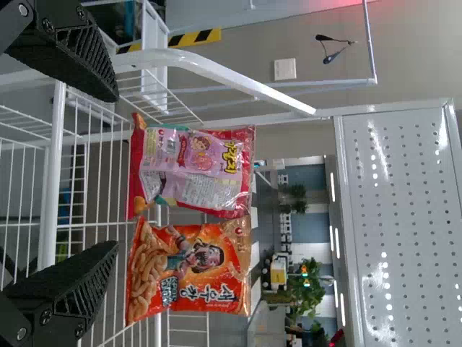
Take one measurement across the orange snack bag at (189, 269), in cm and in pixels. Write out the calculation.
True size ≈ 19.8 cm
Edges: (127, 270), (249, 269)
Size in the image = √((249 - 127)² + (270 - 269)²) = 122 px
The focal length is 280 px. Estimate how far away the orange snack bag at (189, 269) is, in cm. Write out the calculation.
Depth = focal length · true size / size in the image = 280 · 19.8 / 122 = 45.4 cm
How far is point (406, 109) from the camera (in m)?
0.48
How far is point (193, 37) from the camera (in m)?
1.77
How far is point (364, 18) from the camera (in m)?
1.49
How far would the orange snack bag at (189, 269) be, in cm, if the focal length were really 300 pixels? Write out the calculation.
Depth = focal length · true size / size in the image = 300 · 19.8 / 122 = 48.7 cm
